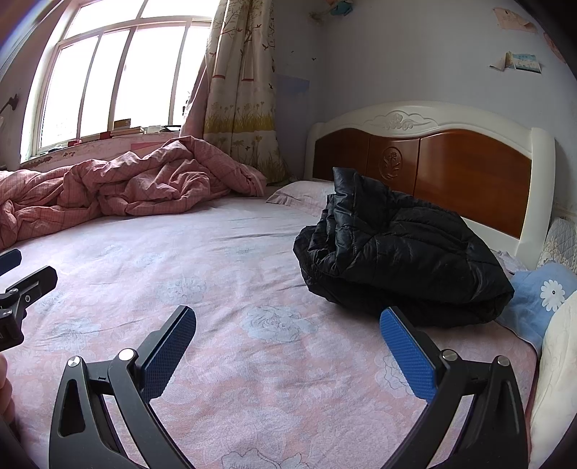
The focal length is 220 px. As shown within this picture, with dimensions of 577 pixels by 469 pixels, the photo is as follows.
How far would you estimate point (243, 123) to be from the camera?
113.0 centimetres

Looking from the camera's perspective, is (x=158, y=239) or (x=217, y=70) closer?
(x=158, y=239)

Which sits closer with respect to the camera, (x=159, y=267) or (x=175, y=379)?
(x=175, y=379)

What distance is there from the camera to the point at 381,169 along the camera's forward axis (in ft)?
3.082

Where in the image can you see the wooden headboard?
(432, 169)

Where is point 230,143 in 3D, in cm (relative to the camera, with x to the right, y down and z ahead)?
(-34.0, -58.9, 118.0)

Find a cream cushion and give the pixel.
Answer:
(555,378)

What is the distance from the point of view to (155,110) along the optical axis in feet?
3.543

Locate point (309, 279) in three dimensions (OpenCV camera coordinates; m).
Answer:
(0.024, 0.040, 0.243)

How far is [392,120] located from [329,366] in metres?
1.066

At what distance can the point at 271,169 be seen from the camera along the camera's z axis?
122.7 centimetres

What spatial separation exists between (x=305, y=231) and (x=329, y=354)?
15.7 centimetres

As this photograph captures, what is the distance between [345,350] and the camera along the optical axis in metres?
0.188

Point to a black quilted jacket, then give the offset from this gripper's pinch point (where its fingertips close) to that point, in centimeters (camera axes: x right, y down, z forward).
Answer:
(392, 252), offset (10.1, -2.7, 7.1)

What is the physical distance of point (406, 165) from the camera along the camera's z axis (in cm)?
81.4

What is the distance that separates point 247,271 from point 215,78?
1155 mm

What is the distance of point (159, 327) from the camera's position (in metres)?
0.197

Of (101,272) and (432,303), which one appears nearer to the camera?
(432,303)

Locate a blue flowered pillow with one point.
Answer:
(541,295)

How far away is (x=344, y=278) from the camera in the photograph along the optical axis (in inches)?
8.47

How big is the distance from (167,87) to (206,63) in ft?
1.294
